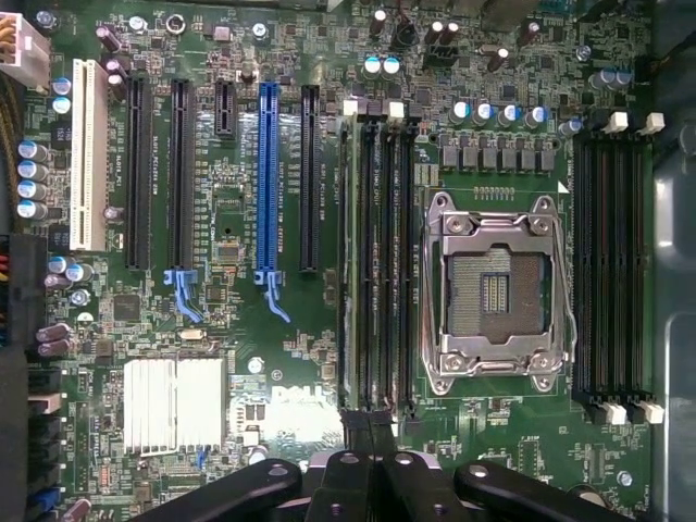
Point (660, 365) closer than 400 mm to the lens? yes
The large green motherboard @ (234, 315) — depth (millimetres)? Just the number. 210
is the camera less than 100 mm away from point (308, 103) no
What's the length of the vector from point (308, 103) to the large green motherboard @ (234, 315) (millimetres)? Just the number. 110
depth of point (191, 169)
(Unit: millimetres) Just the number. 209
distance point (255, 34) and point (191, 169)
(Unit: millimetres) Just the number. 74
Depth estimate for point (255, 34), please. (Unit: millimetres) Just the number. 212
